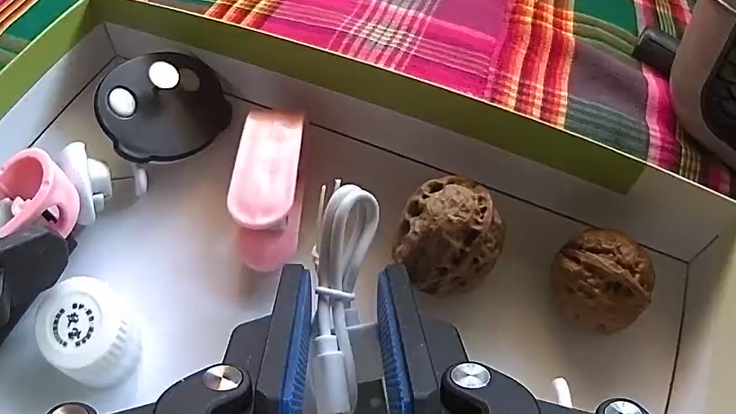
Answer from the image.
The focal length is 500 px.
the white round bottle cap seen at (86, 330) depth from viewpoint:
10.8 cm
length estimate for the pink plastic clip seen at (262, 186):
4.5 cm
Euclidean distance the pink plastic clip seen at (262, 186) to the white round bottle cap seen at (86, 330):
5.9 cm
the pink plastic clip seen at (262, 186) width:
1.9 cm
